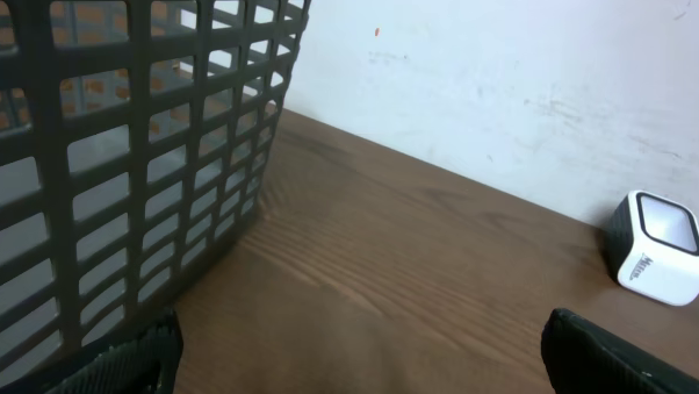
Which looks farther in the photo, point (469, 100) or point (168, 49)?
point (469, 100)

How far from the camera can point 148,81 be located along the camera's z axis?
0.150 m

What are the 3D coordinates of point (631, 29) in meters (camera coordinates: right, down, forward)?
(0.355, -0.211, 0.460)

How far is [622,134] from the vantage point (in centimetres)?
51.2

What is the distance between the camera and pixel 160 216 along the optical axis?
201mm

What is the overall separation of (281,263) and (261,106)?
15.0 cm

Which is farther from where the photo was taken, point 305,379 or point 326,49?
point 326,49

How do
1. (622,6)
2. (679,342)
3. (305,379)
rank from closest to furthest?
(305,379) < (679,342) < (622,6)

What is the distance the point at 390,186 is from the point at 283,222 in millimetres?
177

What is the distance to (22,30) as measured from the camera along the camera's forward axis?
10.2 centimetres

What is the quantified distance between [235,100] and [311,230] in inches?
7.78

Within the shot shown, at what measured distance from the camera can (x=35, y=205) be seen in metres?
0.128

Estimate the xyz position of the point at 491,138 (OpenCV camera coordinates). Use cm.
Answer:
(21.8, -8.9, 57.0)

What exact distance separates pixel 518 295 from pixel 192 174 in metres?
0.334

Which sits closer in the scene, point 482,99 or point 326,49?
point 482,99

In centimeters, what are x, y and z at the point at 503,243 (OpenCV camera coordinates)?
(19.0, 5.7, 45.9)

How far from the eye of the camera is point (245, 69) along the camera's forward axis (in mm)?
214

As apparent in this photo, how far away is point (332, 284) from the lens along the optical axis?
33.7cm

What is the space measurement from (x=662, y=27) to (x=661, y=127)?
12.9cm

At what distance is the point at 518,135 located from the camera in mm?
556

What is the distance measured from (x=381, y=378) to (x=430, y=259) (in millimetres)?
155

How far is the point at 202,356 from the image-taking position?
0.255 metres

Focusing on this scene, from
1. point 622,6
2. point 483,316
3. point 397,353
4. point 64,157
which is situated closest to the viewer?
point 64,157
